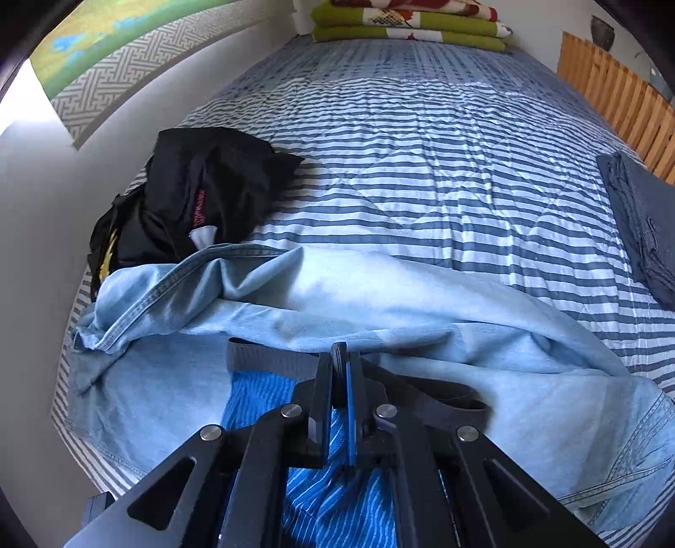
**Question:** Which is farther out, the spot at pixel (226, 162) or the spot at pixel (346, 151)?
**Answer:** the spot at pixel (346, 151)

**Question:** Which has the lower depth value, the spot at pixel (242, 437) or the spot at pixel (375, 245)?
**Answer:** the spot at pixel (242, 437)

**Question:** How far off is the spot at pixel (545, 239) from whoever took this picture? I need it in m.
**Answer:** 0.224 m

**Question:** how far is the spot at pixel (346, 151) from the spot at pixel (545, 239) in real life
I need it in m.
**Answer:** 0.284 m

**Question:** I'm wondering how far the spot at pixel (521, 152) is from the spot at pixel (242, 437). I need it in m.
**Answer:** 0.458 m

